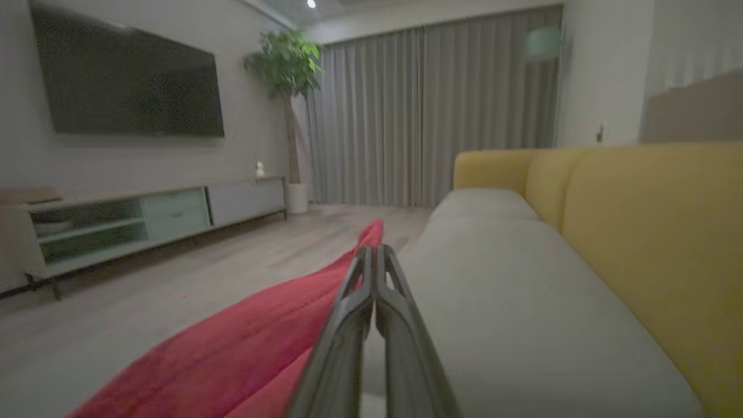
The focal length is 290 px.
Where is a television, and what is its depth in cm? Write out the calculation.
Position in the image: (130, 82)
Edges: (124, 133), (128, 25)
Size in pixels = √((128 - 124)² + (133 - 25)²) = 108 px
Real size ≈ 73.2 cm
Distance from the camera = focal length · real size / size in pixels = 290 · 73.2 / 108 = 196.6 cm
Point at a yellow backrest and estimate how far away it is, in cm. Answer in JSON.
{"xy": [653, 222], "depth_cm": 59.0}
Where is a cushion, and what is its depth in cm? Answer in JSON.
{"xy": [550, 353], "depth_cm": 43.6}
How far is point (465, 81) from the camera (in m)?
3.153
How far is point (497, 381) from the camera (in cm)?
41.5
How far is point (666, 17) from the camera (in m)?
1.101
